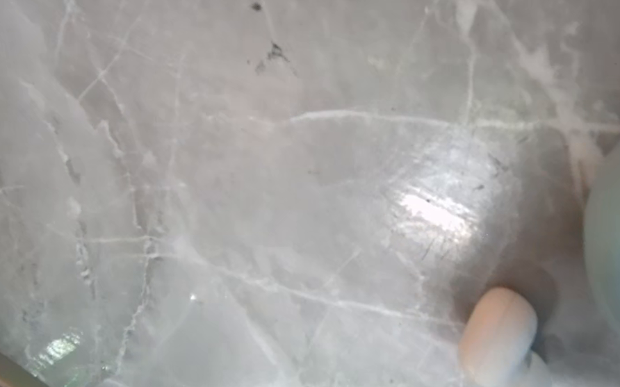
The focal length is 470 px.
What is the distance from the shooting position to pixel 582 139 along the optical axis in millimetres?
80

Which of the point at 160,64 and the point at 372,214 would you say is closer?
the point at 372,214

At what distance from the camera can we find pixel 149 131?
147 mm

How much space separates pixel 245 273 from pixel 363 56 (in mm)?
71

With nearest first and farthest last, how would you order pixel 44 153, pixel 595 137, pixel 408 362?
1. pixel 595 137
2. pixel 408 362
3. pixel 44 153

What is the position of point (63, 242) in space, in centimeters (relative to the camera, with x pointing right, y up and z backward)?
(-7.9, -1.6, -18.9)

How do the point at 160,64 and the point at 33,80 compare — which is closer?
the point at 160,64

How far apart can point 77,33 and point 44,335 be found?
0.403 ft

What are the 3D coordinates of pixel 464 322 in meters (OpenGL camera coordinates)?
(0.038, -0.029, -0.109)

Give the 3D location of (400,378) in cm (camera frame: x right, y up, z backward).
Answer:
(2.5, -4.7, -12.6)

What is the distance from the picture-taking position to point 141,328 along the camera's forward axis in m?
0.18

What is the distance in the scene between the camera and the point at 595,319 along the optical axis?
90 mm

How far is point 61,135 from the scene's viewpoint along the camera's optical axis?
169mm

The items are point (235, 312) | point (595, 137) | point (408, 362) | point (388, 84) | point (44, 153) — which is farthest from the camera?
point (44, 153)

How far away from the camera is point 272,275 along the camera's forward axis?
0.14 meters

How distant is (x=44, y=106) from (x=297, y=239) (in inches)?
3.59

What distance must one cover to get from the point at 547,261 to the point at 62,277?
0.17 metres

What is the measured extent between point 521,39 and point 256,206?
0.263 feet

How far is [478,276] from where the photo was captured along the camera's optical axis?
0.337ft

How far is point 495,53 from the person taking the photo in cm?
8.6

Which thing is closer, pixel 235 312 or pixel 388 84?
pixel 388 84

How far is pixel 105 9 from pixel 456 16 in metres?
0.10

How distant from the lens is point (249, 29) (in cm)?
11.7
